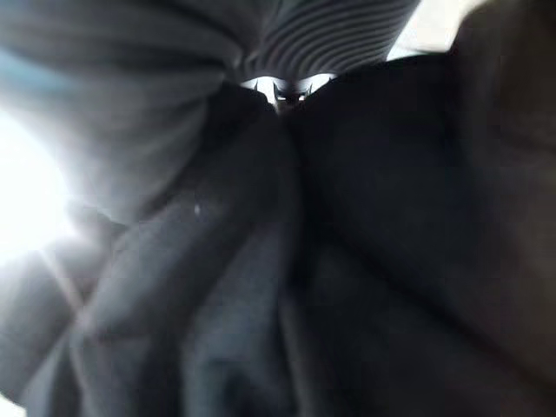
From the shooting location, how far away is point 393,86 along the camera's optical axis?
67 mm

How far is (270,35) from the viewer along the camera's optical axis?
8.9 centimetres

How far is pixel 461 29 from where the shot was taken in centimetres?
6.1

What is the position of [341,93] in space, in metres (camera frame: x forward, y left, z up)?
(0.072, -0.021, 0.034)

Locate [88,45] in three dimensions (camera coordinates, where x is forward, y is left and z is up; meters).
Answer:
(0.040, 0.026, 0.026)

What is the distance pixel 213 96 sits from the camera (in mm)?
63

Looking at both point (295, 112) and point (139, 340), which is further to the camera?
point (295, 112)

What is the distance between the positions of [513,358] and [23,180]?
11.8 centimetres

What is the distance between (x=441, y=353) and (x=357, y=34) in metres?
0.105

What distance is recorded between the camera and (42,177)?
0.172 feet

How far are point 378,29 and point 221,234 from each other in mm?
101

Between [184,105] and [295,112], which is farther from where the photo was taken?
[295,112]

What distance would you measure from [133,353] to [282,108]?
9.0 cm

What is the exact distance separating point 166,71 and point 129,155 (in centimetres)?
1.6

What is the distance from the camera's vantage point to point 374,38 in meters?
0.105

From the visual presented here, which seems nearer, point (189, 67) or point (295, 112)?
point (189, 67)

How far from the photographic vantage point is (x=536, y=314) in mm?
46

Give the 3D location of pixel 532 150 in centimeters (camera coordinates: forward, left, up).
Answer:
(4.9, -4.9, 1.3)

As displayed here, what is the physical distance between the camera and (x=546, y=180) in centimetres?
4.8

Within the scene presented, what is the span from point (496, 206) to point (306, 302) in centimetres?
4.2

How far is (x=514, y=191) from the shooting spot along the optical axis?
51mm
